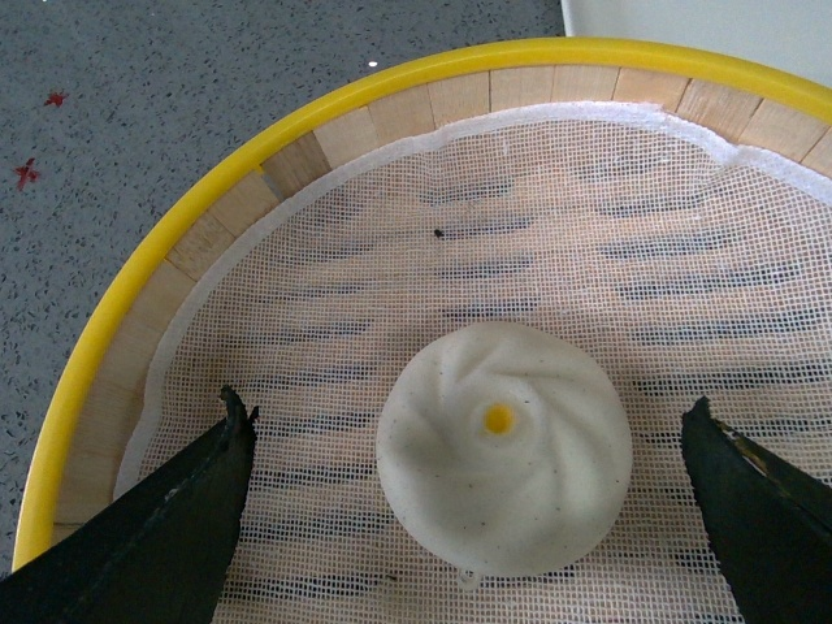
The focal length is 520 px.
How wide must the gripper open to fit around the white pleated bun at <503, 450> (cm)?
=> Just about 5.5 cm.
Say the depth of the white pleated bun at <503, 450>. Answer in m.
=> It's 0.102 m away.
